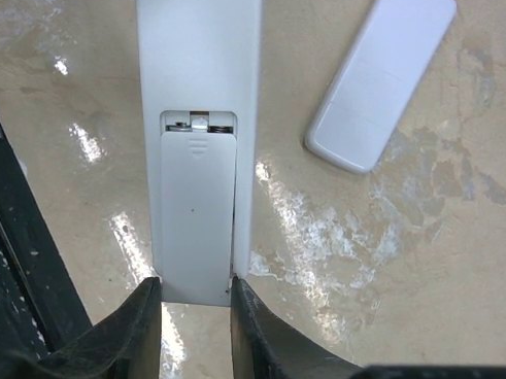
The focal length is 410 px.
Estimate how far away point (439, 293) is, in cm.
31.4
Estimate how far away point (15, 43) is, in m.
0.299
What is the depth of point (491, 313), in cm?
31.5
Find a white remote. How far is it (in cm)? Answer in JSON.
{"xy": [376, 79], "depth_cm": 27.9}
